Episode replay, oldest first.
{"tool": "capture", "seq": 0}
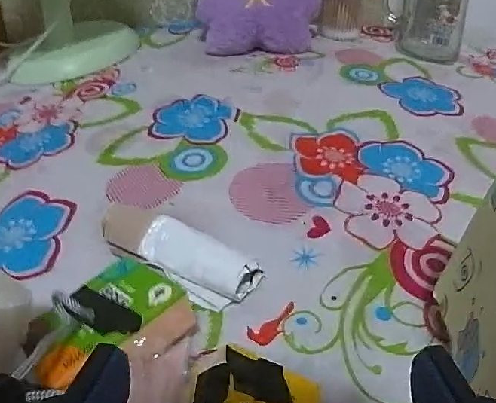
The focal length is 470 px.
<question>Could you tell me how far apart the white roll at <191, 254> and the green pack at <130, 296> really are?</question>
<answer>Approximately 4.7 centimetres.</answer>
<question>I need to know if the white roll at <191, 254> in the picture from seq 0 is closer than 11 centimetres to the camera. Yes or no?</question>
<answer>no</answer>
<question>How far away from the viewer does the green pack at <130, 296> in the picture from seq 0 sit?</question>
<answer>About 19.5 centimetres from the camera.</answer>
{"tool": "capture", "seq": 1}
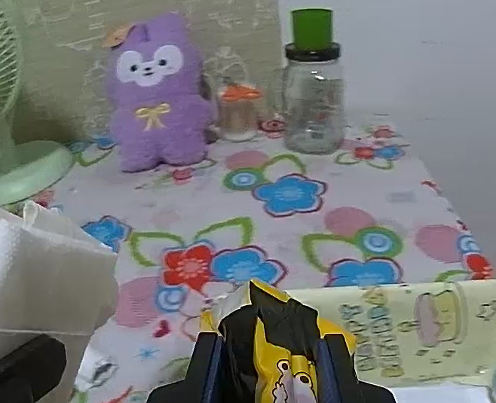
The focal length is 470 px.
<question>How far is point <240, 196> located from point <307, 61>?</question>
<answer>About 18.5 centimetres.</answer>
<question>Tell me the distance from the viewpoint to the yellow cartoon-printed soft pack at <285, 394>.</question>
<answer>Looks like 10.0 centimetres.</answer>
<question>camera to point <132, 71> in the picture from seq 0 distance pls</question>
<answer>Maybe 47.9 centimetres.</answer>
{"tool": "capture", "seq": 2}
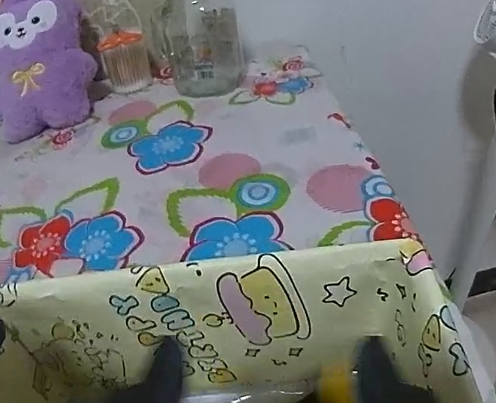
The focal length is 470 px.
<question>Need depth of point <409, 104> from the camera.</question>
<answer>That's 72.2 centimetres.</answer>
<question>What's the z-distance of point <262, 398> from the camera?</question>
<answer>About 20.7 centimetres from the camera.</answer>
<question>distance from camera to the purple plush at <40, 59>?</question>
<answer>Close to 49.2 centimetres.</answer>
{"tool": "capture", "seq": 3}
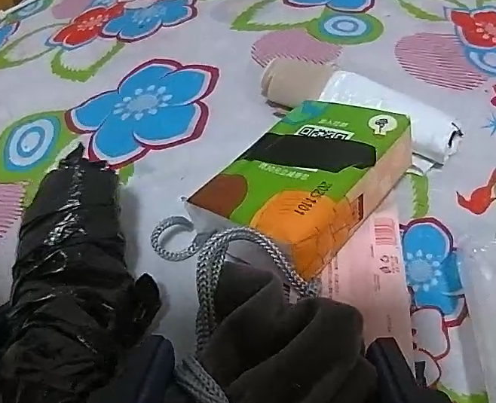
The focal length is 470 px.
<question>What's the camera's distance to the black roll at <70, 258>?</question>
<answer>I'd say 14.2 centimetres.</answer>
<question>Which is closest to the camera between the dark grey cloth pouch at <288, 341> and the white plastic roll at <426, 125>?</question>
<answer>The dark grey cloth pouch.</answer>
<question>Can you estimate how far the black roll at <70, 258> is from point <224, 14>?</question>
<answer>The distance is about 23.2 centimetres.</answer>
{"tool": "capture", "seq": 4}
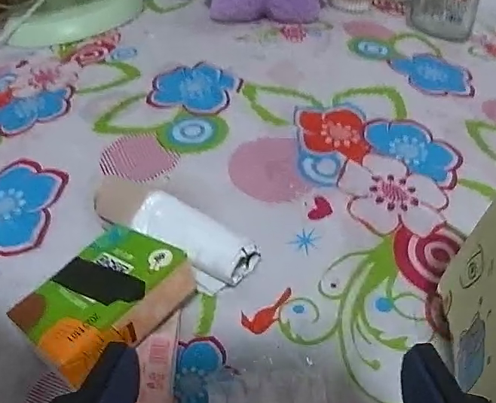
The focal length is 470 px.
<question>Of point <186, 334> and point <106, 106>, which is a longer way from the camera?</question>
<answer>Point <106, 106> sits farther back.</answer>
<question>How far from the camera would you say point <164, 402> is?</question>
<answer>It's roughly 16.8 centimetres from the lens.</answer>
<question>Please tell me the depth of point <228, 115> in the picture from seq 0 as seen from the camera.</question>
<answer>It's 38.8 centimetres away.</answer>
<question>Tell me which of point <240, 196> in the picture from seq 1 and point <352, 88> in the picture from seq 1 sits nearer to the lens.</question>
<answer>It looks like point <240, 196> in the picture from seq 1 is nearer.</answer>
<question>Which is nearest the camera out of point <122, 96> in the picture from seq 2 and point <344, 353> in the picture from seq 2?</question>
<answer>Point <344, 353> in the picture from seq 2, I think.</answer>
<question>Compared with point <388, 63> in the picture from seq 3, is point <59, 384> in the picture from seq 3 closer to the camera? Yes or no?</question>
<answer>yes</answer>
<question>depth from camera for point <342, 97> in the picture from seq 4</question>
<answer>Roughly 35.7 centimetres from the viewpoint.</answer>
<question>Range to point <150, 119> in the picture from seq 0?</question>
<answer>38.9 centimetres or so.</answer>
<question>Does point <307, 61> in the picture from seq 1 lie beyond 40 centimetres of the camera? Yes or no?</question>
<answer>yes</answer>
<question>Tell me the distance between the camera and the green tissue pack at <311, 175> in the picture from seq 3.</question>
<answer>The depth is 15.1 centimetres.</answer>
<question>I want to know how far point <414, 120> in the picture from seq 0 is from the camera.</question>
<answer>Maybe 38.1 centimetres.</answer>
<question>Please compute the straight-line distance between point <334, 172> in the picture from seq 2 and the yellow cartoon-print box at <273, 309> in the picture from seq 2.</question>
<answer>My estimate is 21.8 centimetres.</answer>
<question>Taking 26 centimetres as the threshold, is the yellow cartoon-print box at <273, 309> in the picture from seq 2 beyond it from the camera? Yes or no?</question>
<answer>no</answer>
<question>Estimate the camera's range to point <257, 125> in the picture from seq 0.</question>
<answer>It's about 37.2 centimetres away.</answer>
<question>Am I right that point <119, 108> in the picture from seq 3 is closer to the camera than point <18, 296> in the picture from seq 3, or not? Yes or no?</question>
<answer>no</answer>
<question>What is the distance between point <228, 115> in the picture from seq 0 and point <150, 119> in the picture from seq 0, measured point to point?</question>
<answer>Roughly 6.7 centimetres.</answer>
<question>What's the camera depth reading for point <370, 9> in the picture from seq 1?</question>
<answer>I'd say 64.6 centimetres.</answer>
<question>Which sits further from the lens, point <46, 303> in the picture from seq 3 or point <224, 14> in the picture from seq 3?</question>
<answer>The farther one is point <224, 14> in the picture from seq 3.</answer>
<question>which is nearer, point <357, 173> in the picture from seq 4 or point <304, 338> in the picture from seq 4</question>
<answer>Point <304, 338> in the picture from seq 4 sits closer.</answer>
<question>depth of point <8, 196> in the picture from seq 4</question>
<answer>Its depth is about 26.9 centimetres.</answer>
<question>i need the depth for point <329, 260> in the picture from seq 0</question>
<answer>Roughly 25.3 centimetres from the viewpoint.</answer>
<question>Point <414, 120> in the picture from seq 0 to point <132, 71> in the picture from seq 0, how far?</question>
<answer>29.4 centimetres</answer>
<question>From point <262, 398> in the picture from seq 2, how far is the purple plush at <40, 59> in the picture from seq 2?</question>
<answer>About 46.3 centimetres apart.</answer>
